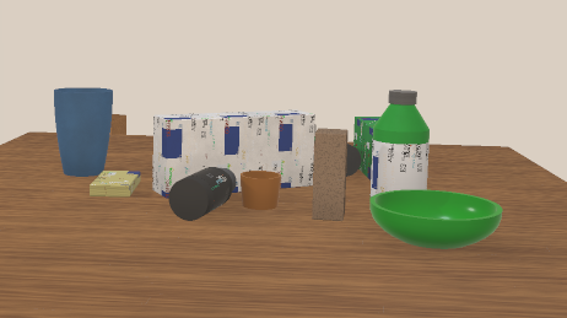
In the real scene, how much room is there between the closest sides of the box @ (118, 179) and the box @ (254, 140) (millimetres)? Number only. 21
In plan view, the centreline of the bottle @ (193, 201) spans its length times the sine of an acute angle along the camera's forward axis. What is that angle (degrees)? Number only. 73
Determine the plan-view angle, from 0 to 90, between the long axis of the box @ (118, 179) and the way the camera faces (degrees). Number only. 2
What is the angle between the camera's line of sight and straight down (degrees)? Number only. 80
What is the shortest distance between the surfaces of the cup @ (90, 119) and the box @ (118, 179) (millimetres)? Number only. 31
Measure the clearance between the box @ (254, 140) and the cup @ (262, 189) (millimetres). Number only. 44
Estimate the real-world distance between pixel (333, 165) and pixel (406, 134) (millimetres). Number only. 86
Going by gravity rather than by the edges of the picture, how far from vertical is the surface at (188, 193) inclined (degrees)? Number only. 0
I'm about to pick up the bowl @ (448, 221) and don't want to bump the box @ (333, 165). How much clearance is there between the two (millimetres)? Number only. 36
